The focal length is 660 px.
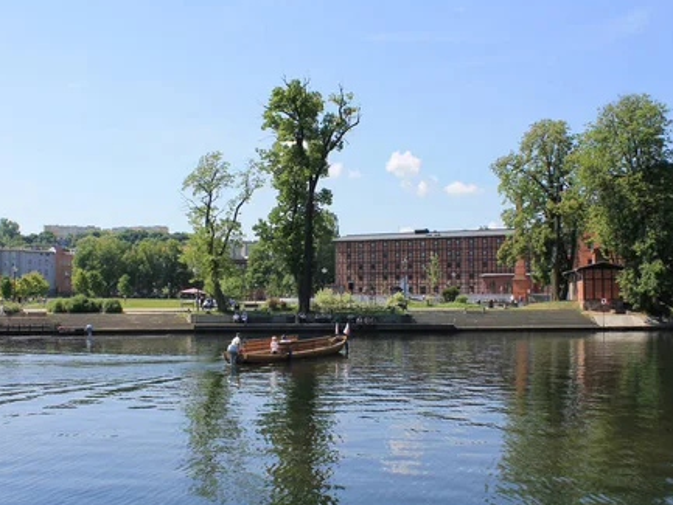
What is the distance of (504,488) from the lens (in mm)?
12936

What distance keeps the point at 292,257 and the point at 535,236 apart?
27182mm

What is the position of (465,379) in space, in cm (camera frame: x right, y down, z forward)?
(554, 549, 2846)

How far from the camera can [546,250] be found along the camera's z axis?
72.6 m

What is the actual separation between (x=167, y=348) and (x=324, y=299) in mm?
25086

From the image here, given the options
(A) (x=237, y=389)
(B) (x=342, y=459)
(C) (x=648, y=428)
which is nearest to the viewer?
(B) (x=342, y=459)

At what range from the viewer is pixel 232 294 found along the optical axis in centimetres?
7884

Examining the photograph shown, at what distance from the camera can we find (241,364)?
33425mm

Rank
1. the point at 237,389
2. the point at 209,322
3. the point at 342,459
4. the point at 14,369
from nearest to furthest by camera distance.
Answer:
the point at 342,459 < the point at 237,389 < the point at 14,369 < the point at 209,322

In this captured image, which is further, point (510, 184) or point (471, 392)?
point (510, 184)

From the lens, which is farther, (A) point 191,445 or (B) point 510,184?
(B) point 510,184

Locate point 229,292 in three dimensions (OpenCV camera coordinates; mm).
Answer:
(-12688, 4783, 78093)

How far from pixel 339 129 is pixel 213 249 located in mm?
16805

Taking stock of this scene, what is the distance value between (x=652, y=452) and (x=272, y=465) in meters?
8.88

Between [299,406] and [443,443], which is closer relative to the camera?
[443,443]

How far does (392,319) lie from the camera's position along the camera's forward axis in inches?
2382

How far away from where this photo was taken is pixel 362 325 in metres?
58.4

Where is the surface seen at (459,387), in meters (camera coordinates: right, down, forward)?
(4.86, 5.36, 26.19)

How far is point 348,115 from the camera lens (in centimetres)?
5921

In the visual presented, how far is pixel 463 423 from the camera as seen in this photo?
62.4 ft

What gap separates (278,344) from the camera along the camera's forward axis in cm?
3543

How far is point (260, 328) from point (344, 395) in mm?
33193

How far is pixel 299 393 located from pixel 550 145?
54904mm
